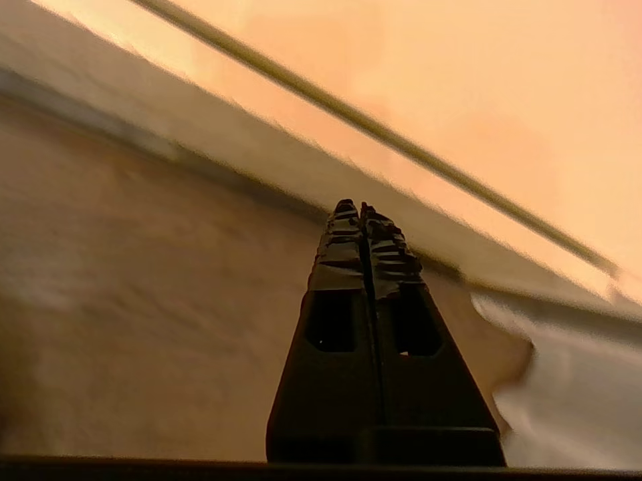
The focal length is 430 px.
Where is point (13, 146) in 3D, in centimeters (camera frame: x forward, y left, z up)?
(50.0, 36.2, 11.1)

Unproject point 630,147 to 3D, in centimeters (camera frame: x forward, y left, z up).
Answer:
(26.9, -19.4, 5.9)

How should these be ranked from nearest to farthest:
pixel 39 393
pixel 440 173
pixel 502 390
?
pixel 440 173
pixel 39 393
pixel 502 390

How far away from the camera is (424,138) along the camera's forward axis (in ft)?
0.661

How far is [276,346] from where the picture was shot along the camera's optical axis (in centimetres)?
66.9

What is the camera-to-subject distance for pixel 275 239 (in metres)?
0.657

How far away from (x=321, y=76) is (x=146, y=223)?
46.1 cm

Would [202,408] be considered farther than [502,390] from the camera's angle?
No

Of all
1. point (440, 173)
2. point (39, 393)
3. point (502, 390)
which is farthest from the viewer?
point (502, 390)

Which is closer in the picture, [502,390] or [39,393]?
[39,393]

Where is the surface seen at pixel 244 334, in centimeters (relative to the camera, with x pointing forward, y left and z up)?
(64.4, 11.5, -14.1)

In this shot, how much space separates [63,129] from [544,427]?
962mm

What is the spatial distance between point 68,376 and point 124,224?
0.205 meters

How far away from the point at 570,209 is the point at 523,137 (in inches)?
2.30

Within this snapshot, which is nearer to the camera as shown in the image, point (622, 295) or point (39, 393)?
point (622, 295)

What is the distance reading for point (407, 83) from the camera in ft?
0.631

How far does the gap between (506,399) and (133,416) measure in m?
0.732

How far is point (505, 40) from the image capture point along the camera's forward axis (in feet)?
0.709

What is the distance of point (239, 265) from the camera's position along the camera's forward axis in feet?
2.081

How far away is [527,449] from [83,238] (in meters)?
0.893

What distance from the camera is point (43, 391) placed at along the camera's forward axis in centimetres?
52.7

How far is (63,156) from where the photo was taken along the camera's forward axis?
523 millimetres

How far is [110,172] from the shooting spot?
1.795 ft
